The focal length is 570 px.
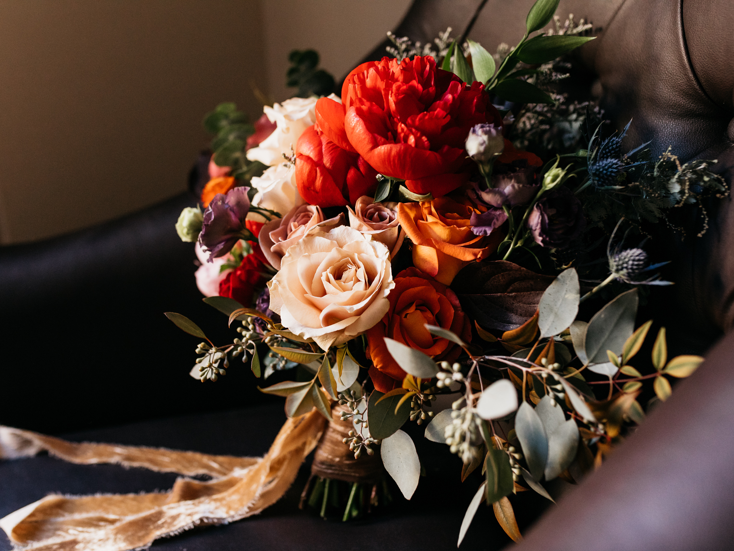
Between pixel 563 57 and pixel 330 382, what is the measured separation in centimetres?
48

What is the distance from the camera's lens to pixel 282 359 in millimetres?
537

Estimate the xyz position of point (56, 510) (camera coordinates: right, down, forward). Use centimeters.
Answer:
(-36, 27, 66)

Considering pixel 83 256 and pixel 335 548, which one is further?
pixel 83 256

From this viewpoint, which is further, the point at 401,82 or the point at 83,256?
the point at 83,256

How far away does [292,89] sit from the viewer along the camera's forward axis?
1415 millimetres

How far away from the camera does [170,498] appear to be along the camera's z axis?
67 centimetres

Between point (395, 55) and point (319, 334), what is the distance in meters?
0.42

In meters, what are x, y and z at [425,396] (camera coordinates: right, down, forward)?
(0.04, 0.09, 0.43)

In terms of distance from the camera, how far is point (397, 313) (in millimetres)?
427

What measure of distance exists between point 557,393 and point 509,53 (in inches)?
12.7

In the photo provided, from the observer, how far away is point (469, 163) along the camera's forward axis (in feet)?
1.47

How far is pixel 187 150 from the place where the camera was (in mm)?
1429

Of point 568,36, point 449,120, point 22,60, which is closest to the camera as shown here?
point 449,120

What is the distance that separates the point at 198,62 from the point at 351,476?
1130 mm

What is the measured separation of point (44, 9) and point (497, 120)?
1070 millimetres

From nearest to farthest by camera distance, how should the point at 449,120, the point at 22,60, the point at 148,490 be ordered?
the point at 449,120, the point at 148,490, the point at 22,60

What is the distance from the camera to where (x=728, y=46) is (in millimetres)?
448

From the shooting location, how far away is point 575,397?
0.34m

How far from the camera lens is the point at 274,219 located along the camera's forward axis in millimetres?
506

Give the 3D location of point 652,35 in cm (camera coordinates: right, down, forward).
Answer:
(26, -22, 52)

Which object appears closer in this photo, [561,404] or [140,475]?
[561,404]

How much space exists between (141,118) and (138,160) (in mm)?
95
